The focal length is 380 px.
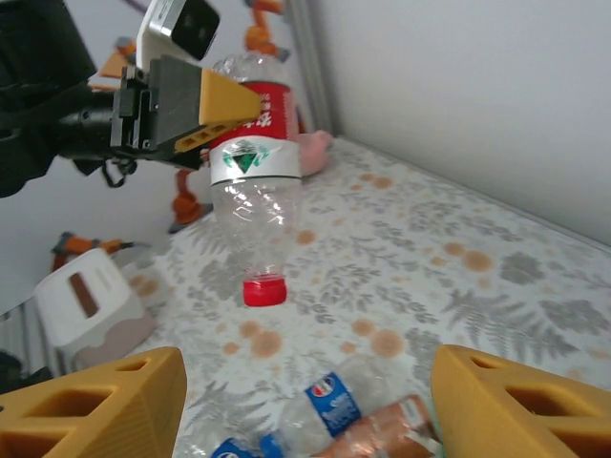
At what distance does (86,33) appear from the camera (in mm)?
622

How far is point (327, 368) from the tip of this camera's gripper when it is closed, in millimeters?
435

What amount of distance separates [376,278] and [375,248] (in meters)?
0.065

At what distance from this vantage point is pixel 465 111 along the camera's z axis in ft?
2.176

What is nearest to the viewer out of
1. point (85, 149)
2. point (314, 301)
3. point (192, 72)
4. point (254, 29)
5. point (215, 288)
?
point (192, 72)

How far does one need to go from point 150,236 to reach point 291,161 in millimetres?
689

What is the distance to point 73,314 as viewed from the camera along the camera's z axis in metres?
0.565

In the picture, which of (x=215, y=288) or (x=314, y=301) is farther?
(x=215, y=288)

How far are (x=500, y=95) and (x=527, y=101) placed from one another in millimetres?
43

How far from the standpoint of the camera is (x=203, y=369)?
1.778ft

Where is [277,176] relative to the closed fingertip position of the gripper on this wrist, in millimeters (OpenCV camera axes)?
(-20, -68, 157)

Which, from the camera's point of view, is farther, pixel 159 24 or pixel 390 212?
pixel 390 212

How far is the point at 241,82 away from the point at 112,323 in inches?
18.01

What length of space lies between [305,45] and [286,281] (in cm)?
54.7

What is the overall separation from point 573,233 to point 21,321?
97.7 centimetres

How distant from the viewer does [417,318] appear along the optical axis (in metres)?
0.524

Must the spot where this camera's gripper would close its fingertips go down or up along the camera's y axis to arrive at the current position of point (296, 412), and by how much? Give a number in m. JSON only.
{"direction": "down", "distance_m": 0.174}

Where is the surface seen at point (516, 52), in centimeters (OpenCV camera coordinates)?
(30.3, -25.2, 53.6)

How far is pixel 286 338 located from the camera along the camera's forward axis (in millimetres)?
549

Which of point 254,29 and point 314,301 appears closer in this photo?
point 314,301

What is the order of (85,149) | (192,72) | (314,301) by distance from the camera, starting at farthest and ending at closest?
1. (314,301)
2. (85,149)
3. (192,72)

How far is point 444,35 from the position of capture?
61.6 centimetres

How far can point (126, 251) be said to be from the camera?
0.833m

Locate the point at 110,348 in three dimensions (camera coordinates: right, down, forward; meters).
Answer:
(-0.300, 0.184, 0.571)

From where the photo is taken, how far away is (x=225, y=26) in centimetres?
74.4

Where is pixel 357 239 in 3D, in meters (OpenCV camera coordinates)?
(0.090, 0.019, 0.666)

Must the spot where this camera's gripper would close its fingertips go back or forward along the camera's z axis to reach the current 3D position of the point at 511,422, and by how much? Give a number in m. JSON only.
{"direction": "back", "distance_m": 0.033}
